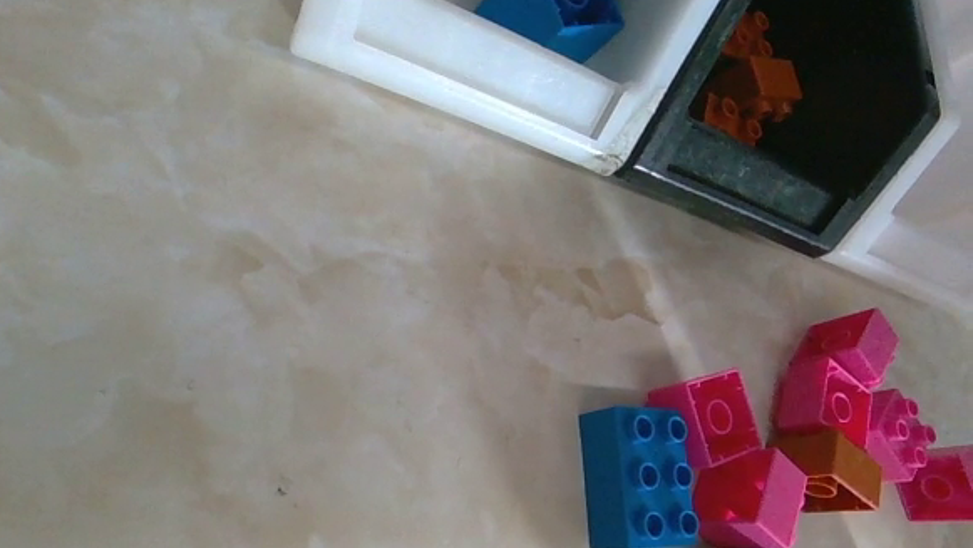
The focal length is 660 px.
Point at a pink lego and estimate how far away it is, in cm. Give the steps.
Location: (714, 404)
Edge pixels: (691, 380), (716, 464)
Apparent size = sqrt((716 - 691)^2 + (464 - 380)^2) = 88 px
Physical size ≈ 3.1 cm
Depth = focal length * physical size / apparent size = 660 * 3.1 / 88 = 23.2 cm
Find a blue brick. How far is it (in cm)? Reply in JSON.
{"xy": [558, 4], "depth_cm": 22.1}
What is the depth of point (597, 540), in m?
0.227
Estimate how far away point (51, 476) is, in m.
0.159
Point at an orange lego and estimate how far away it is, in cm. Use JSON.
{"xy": [844, 473], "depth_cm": 25.4}
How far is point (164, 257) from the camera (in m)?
0.184
